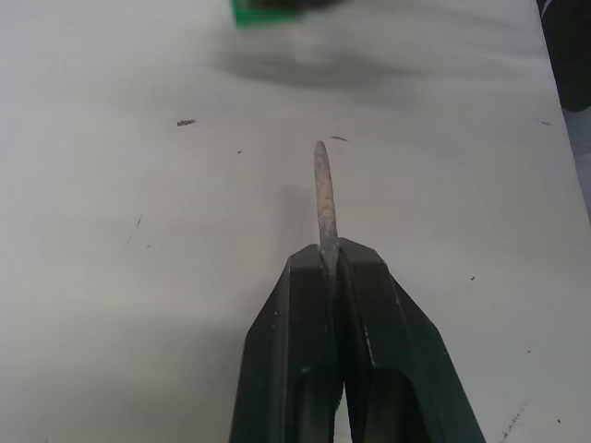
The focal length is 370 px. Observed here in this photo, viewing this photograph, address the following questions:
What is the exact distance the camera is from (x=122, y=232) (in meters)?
0.12

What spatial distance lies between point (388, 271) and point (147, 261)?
0.08 m

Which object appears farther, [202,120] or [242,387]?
[202,120]

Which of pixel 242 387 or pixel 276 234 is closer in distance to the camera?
pixel 242 387

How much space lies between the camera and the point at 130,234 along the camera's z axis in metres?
0.12

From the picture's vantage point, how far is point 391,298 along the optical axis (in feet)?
0.22

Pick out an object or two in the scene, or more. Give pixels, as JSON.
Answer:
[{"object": "lace", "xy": [323, 198]}]

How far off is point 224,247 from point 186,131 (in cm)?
5.8

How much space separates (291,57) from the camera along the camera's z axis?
171 mm

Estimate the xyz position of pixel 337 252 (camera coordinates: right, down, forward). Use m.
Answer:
(0.010, 0.007, 0.085)

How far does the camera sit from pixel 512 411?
9.5 centimetres

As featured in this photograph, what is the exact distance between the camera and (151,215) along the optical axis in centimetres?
12.8

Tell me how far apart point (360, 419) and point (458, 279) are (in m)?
0.07

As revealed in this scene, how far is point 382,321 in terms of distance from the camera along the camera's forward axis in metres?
0.06

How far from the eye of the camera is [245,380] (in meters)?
0.06

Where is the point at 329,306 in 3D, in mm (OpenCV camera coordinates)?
(6, 16, 68)
